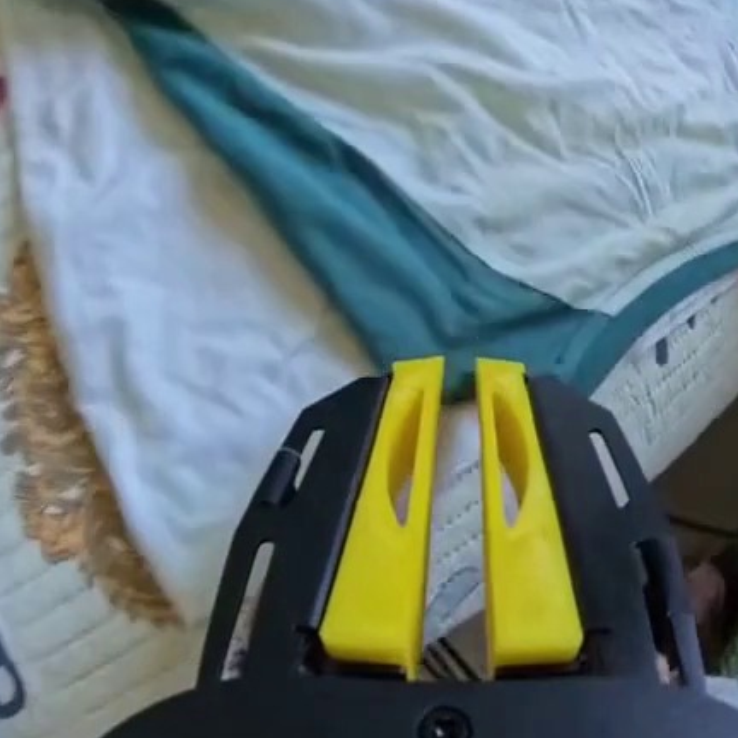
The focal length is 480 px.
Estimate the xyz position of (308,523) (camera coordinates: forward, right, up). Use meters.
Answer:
(0.081, -0.011, -0.027)

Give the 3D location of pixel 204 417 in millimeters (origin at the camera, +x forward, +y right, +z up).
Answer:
(169, -60, -17)

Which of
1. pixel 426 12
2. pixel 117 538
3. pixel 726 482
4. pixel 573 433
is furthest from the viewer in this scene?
pixel 726 482

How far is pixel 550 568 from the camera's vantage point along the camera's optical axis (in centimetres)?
6.8

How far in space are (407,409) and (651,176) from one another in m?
0.207

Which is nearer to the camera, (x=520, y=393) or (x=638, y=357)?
(x=520, y=393)

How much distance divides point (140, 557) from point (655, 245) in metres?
0.268

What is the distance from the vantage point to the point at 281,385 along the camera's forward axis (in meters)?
0.177

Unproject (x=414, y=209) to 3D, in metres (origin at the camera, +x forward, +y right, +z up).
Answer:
(0.184, 0.017, 0.063)

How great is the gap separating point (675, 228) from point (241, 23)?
0.239m

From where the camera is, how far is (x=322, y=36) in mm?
189

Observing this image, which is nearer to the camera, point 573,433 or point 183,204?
point 573,433

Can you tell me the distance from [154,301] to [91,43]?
0.131m

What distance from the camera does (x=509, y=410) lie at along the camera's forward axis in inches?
3.98

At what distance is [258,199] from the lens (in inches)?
6.97

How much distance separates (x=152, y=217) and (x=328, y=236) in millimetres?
70

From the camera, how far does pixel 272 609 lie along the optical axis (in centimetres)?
6.9

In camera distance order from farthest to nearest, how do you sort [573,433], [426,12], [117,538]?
[426,12], [117,538], [573,433]

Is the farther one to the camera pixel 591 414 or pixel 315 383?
pixel 315 383

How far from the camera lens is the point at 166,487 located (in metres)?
0.162

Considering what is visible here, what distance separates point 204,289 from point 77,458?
80mm

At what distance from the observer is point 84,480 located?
0.535 ft

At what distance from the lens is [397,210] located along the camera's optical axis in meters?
0.183
